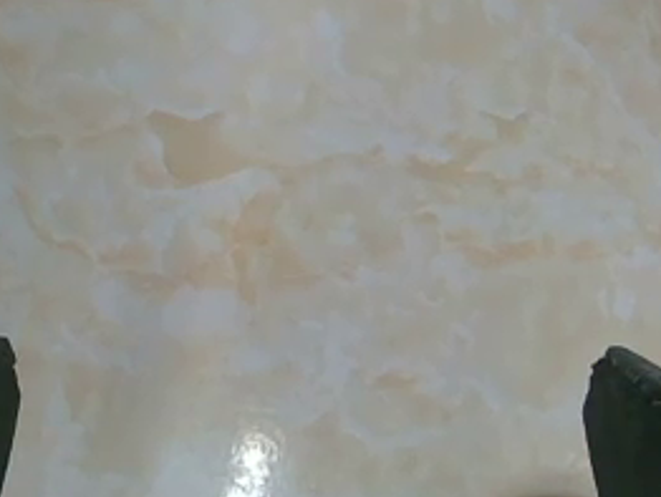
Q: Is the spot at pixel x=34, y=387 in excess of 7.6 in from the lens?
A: Yes.
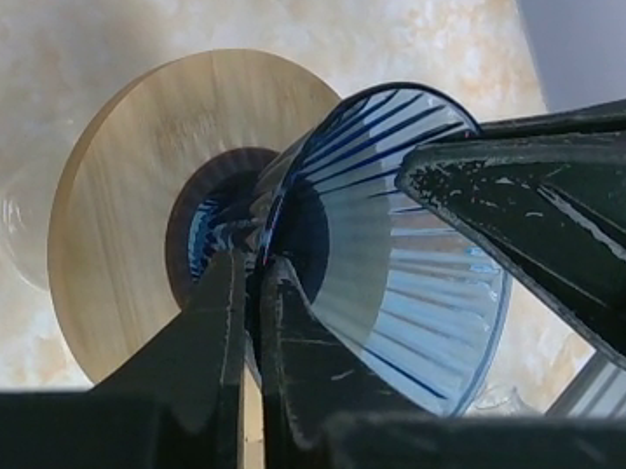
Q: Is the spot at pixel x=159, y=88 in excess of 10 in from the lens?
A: No.
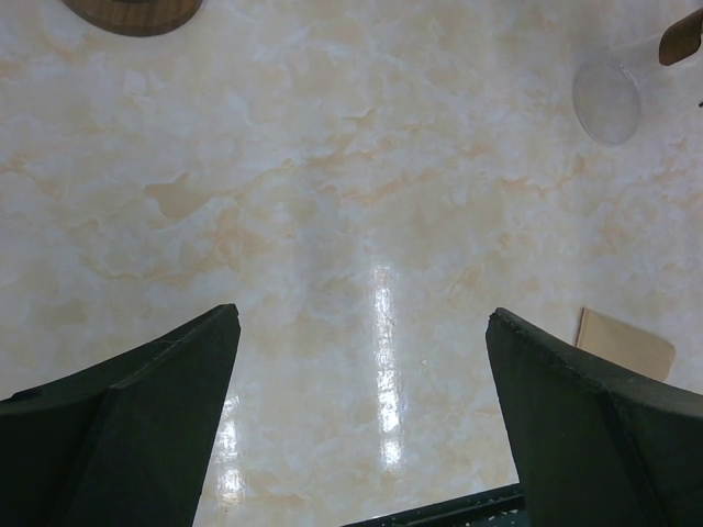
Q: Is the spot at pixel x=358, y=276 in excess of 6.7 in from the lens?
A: Yes.
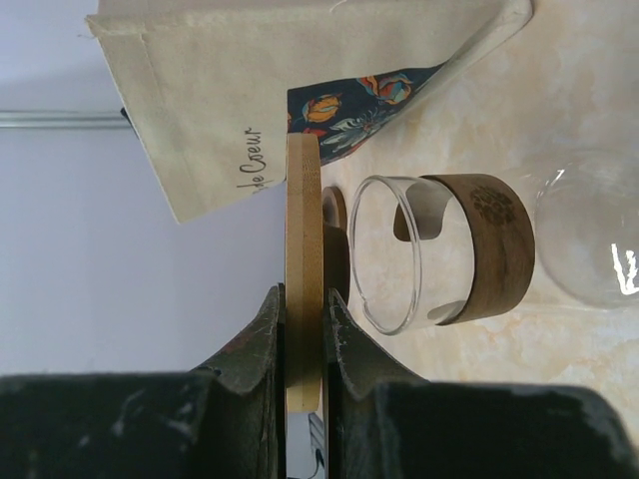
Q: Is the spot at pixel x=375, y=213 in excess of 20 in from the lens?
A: No.
